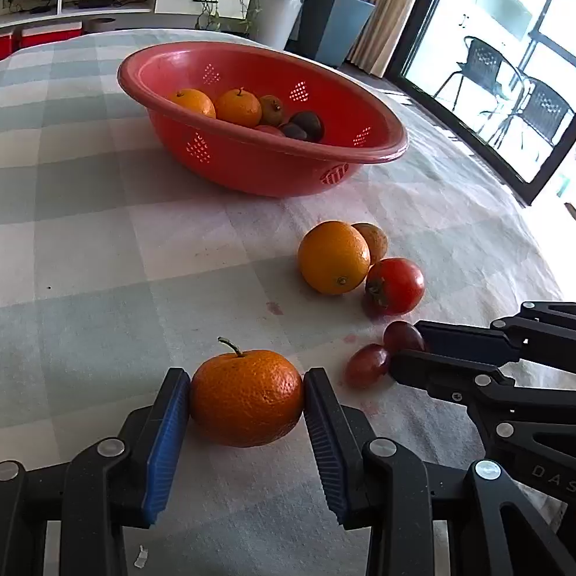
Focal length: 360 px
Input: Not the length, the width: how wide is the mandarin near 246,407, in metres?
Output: Around 0.037 m across.
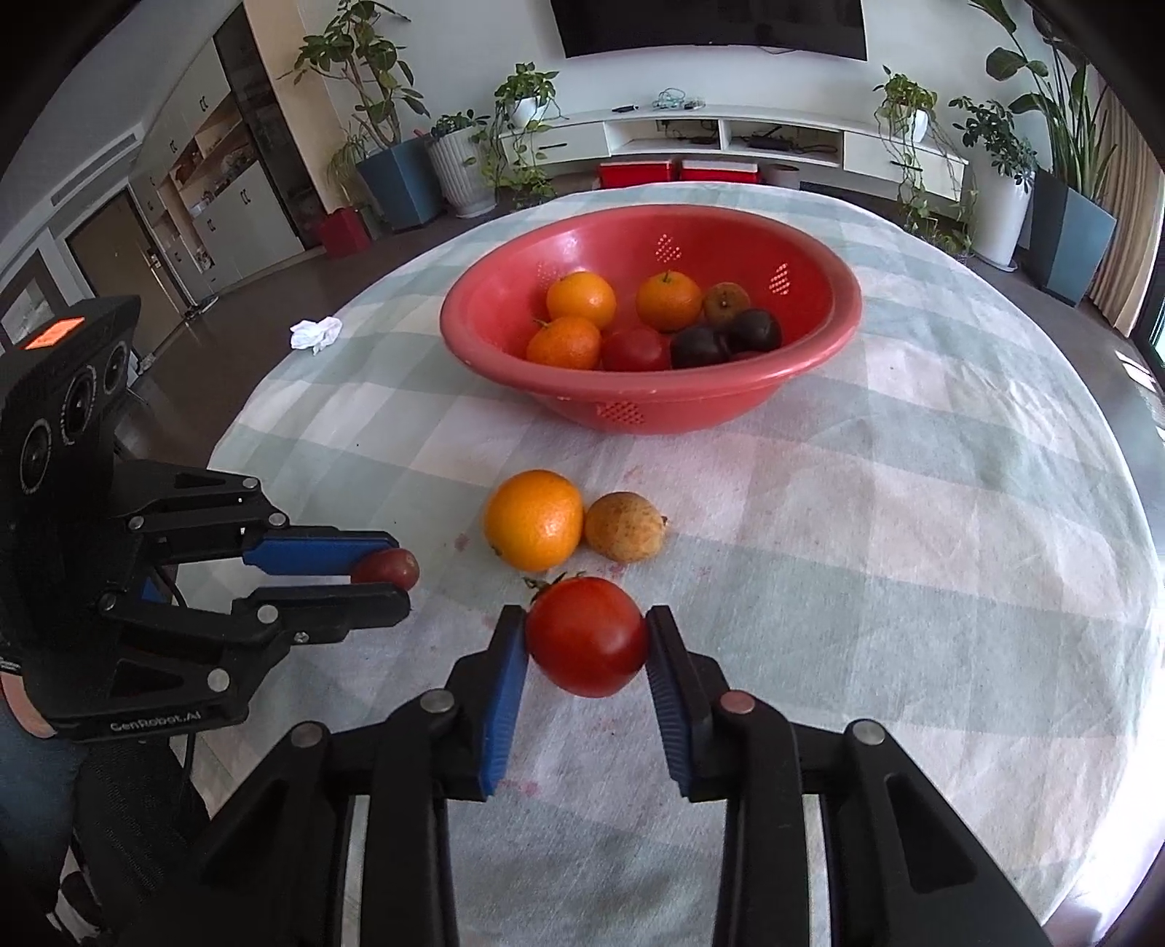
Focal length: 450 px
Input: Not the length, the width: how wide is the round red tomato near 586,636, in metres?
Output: Around 0.031 m across.
